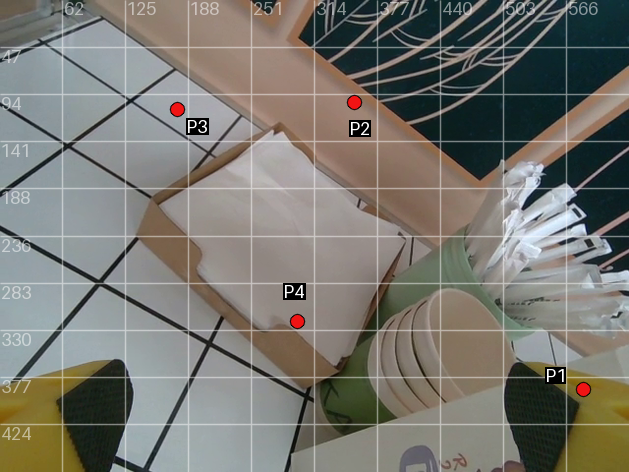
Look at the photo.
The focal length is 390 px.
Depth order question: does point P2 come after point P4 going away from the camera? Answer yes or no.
Yes.
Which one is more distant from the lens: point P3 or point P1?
Point P3.
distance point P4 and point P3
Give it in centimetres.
29.2cm.
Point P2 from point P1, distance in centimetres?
48.0cm.
